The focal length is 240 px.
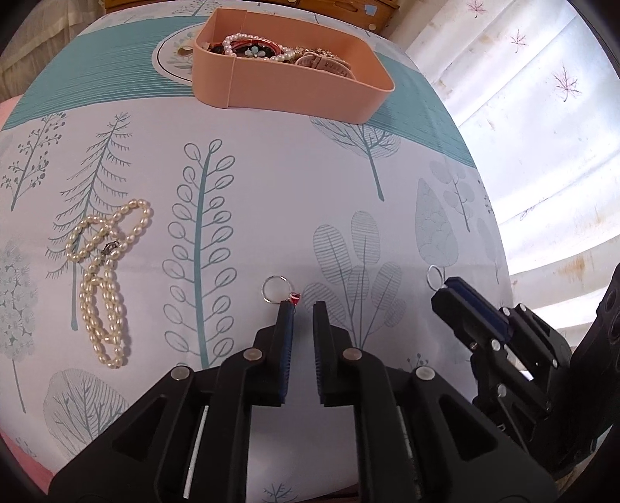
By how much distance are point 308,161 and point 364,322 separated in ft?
0.39

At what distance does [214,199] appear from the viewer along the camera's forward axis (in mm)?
136

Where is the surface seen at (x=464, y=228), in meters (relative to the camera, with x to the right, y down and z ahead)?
(0.168, -0.016, 0.209)

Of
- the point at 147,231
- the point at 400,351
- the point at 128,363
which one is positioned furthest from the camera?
the point at 400,351

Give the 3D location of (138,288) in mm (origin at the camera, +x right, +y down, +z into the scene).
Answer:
(-91, 25, 107)

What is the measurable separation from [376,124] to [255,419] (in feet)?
0.86

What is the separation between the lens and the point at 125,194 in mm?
117

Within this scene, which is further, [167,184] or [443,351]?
[443,351]

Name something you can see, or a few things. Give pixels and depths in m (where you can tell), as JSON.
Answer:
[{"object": "red-stone ring", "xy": [276, 288]}, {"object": "pink tray", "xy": [295, 91], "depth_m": 0.156}, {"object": "pearl necklace", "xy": [105, 278]}, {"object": "bed", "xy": [271, 193], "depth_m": 0.149}]

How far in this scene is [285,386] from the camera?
70mm

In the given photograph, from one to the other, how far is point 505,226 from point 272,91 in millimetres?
418

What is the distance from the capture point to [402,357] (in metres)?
0.14

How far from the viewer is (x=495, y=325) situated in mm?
96

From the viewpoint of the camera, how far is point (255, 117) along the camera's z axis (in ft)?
0.54

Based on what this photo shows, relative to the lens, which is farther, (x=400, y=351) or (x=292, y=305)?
(x=400, y=351)

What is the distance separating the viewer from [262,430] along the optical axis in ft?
0.34

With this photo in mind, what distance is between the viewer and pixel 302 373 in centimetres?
12.1

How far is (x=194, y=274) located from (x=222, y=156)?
0.263 feet
